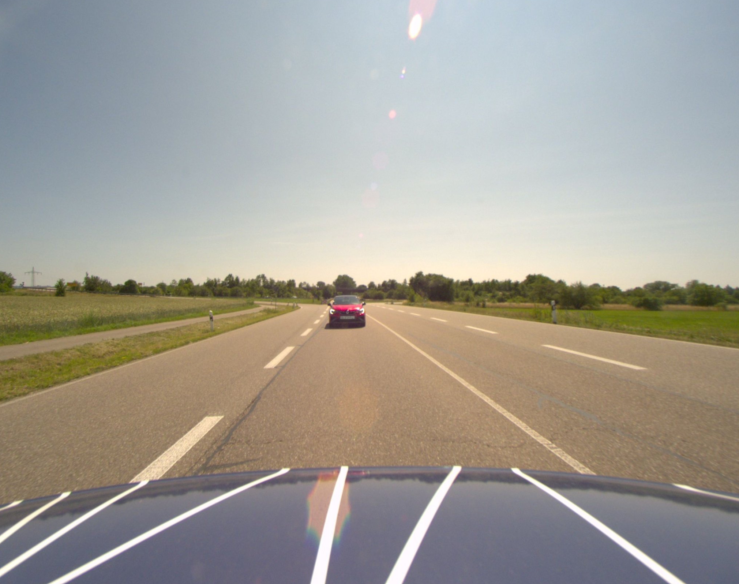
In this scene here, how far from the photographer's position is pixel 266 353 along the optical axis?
964 cm

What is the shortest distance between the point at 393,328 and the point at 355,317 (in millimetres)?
2720

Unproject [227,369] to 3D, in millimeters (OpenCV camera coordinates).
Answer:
(-3421, 1846, 7641)

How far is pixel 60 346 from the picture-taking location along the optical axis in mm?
11508

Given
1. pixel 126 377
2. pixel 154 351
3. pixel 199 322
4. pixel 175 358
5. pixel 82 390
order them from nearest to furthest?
1. pixel 82 390
2. pixel 126 377
3. pixel 175 358
4. pixel 154 351
5. pixel 199 322

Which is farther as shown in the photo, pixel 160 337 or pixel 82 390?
pixel 160 337

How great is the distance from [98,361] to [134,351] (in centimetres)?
180

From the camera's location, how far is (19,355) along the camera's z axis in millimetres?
9650

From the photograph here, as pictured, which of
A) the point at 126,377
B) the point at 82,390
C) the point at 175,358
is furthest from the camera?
the point at 175,358

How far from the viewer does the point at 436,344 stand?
1084 cm

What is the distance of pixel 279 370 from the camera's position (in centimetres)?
755

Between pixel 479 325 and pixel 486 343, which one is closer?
pixel 486 343

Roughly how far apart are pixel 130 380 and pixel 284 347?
4.70 meters

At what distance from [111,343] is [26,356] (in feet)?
7.53

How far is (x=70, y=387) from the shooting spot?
20.4ft

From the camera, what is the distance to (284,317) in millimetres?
26413

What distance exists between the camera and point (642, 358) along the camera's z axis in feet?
27.5

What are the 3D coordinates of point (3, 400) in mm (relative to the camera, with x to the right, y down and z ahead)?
(-6439, 1896, 5325)

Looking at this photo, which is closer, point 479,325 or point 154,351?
point 154,351

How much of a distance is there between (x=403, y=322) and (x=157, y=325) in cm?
1548

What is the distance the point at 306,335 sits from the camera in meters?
14.1

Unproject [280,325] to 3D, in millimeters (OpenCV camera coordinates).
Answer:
(-5258, 1958, 18942)

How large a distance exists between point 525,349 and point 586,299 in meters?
77.2
